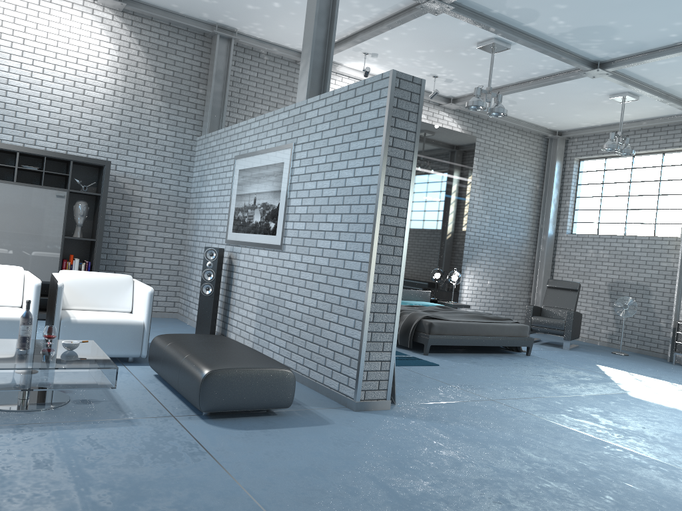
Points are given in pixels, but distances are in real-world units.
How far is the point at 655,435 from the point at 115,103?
6.93 m

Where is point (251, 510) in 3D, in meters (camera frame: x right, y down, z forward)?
(-0.38, 1.08, 2.51)

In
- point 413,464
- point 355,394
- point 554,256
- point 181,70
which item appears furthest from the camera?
point 554,256

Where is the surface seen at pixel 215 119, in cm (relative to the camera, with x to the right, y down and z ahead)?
(-170, -185, 801)

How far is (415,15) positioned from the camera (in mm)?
6628

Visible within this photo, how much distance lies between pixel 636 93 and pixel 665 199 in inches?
89.5

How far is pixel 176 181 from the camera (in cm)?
799

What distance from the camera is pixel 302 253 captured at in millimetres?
5208

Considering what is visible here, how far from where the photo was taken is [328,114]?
5.04 metres

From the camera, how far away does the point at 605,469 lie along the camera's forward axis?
3589mm

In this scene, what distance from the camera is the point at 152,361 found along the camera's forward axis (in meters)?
4.58

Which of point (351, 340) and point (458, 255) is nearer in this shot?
point (351, 340)

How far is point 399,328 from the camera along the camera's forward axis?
7612 millimetres

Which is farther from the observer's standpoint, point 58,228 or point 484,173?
point 484,173

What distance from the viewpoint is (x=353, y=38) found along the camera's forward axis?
7711 millimetres

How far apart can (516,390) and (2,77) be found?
668 cm

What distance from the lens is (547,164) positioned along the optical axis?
1171 centimetres

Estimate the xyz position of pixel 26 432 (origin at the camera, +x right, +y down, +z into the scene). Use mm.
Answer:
(-1671, 939, 3137)

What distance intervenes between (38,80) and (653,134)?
9.56m

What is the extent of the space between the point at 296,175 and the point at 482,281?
21.5 feet

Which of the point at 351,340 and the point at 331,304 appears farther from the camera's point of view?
the point at 331,304

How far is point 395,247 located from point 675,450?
8.01 ft

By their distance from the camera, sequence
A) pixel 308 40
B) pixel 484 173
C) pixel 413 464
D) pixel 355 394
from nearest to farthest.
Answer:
pixel 413 464
pixel 355 394
pixel 308 40
pixel 484 173
